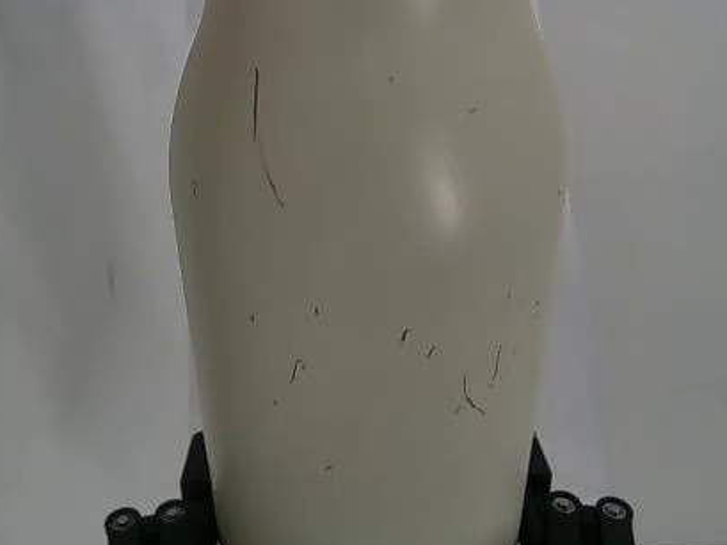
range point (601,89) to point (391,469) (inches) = 24
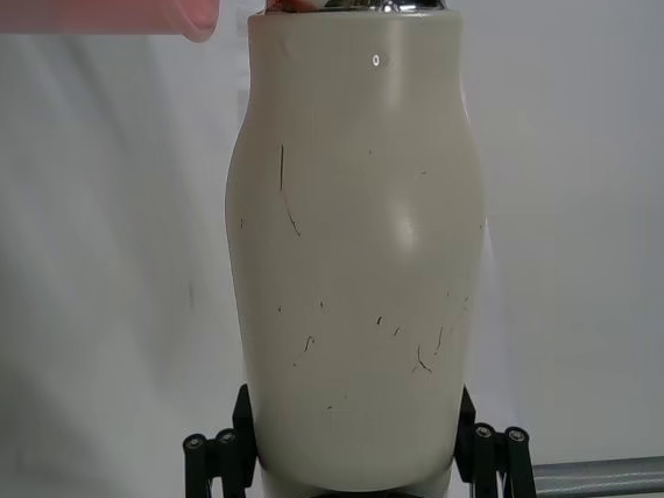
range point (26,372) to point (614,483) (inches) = 31
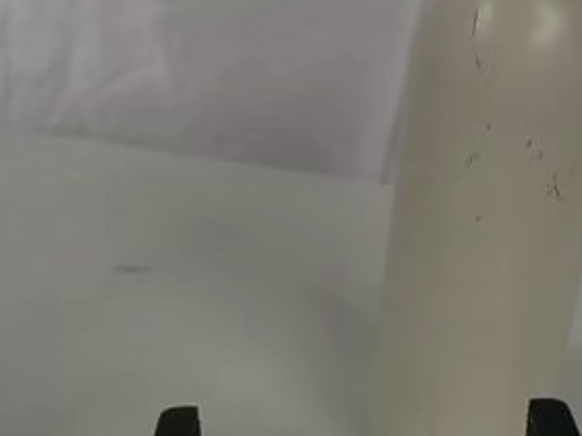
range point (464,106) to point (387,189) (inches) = 13
